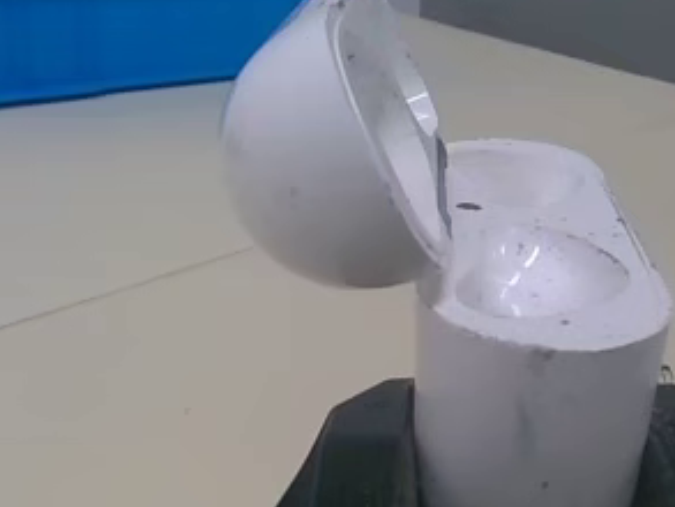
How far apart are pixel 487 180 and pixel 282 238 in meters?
0.021

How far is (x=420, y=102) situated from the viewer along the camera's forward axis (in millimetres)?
86

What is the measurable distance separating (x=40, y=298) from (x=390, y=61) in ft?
0.821

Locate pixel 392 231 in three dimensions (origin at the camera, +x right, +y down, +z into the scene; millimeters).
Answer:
(4, -2, 70)

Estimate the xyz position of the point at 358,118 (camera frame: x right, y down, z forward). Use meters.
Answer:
(0.002, -0.010, 0.067)

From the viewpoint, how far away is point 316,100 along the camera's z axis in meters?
0.068

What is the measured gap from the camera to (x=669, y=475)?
0.221ft

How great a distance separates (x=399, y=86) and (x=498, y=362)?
29mm

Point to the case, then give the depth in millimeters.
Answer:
(535, 397), 66 millimeters

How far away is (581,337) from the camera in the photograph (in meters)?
0.065

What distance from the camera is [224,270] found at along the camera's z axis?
33.3cm

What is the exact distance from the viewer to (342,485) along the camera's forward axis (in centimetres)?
6.9

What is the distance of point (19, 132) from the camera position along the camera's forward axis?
0.463m

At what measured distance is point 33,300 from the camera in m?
0.308
